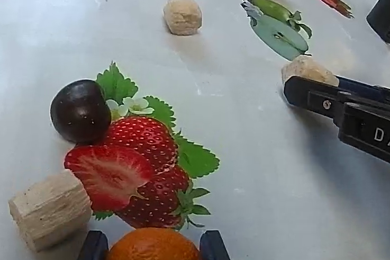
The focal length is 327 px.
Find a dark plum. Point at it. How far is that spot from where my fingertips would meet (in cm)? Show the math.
Where the fingertips would meet: pixel (151, 241), depth ≈ 13.1 cm
Dark plum: pixel (80, 117), depth ≈ 13.5 cm
Ahead = object depth - fingertip depth = 13.5 - 13.1 = 0.4 cm
Right of the fingertips ≈ -3.0 cm
Down from the fingertips ≈ -5.1 cm
Straight-line distance = √(ahead² + right² + down²) = √(0.4² + (-3.0)² + (-5.1)²) = 5.9 cm
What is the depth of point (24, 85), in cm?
15.9
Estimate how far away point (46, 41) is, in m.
0.177
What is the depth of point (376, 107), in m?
0.136
